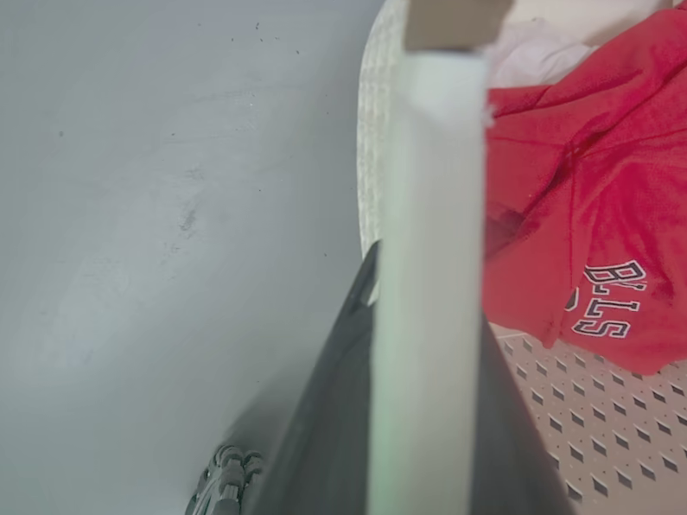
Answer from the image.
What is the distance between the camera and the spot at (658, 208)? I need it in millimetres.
186

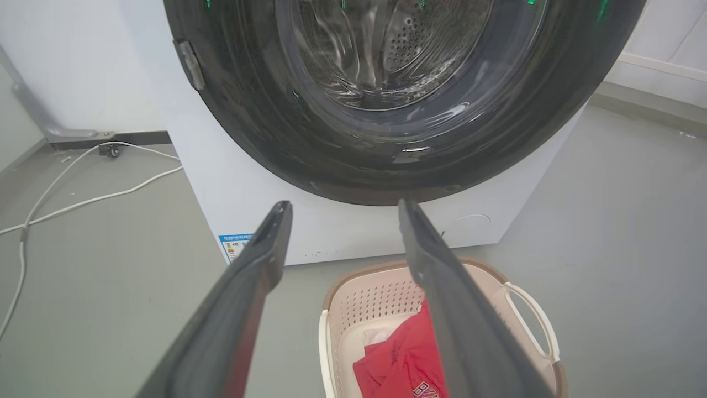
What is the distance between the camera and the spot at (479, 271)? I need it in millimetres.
447

